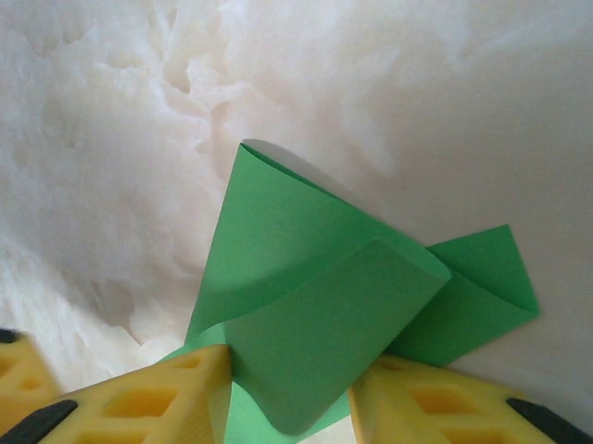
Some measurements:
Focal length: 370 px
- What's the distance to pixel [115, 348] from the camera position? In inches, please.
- 6.9 inches or so.
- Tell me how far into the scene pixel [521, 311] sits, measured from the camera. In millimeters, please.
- About 67 millimeters.
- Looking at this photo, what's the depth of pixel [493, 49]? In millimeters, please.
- 63 millimeters from the camera.
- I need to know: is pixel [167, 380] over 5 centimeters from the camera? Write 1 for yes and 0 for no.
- 1
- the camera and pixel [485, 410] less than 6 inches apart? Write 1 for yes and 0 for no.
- 1
